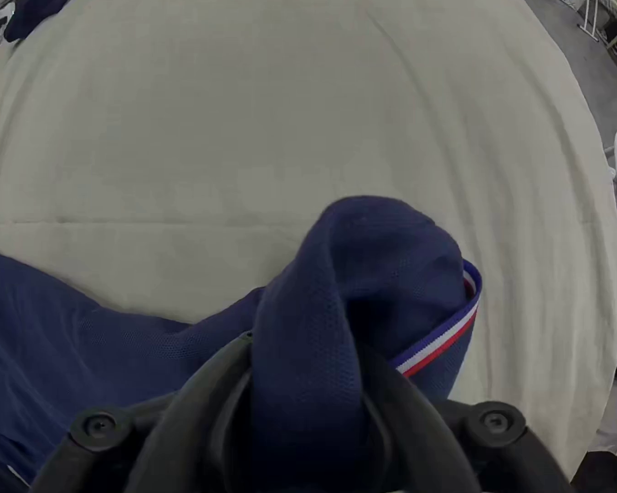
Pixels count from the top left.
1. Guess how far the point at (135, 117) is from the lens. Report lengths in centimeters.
About 13.3 centimeters.
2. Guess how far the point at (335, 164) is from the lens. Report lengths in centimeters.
About 13.5 centimeters.
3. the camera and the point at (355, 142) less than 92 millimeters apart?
No.
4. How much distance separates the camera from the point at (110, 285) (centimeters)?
About 12.7 centimeters.
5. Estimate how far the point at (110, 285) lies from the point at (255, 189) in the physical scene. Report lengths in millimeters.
About 107 millimeters.
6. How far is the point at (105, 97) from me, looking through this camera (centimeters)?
About 13.4 centimeters.
